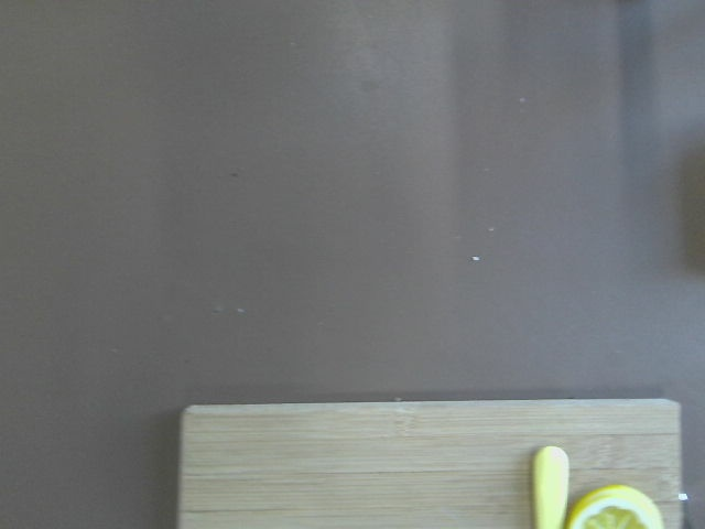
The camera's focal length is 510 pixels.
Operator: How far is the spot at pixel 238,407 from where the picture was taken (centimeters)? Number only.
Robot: 33.4
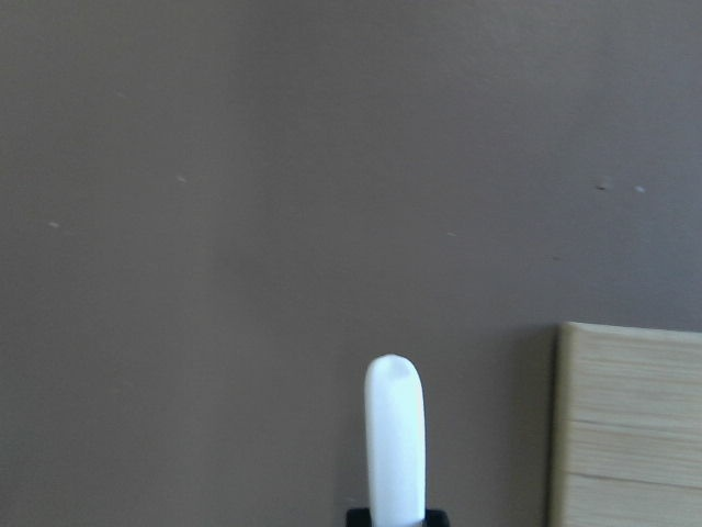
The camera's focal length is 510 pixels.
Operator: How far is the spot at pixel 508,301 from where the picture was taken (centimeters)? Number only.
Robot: 24.0
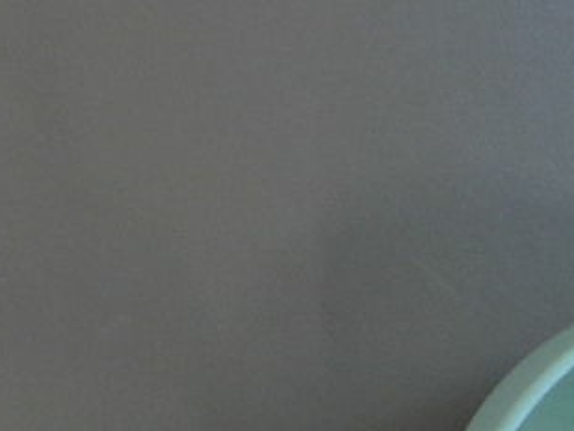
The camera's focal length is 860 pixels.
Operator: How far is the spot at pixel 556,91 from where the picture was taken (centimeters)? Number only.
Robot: 22.9
